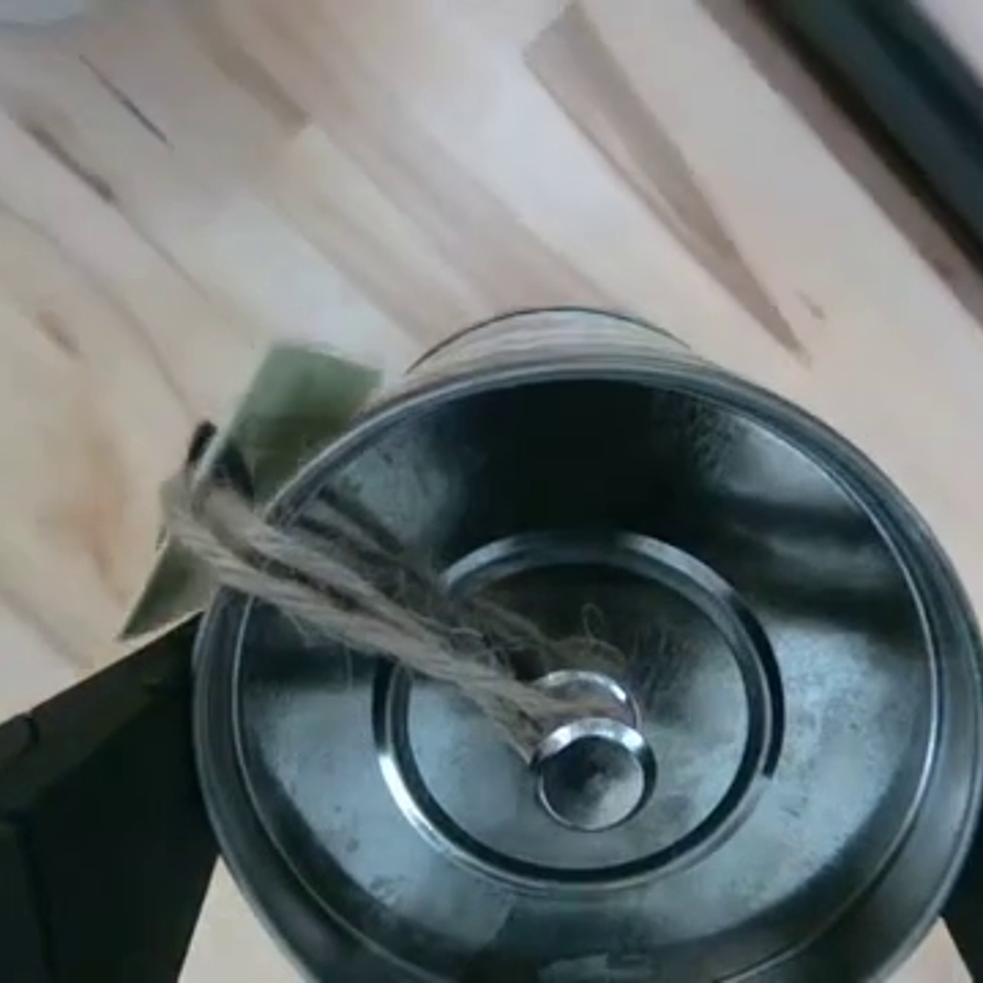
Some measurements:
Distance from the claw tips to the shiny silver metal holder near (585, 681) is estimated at 1.0 in.
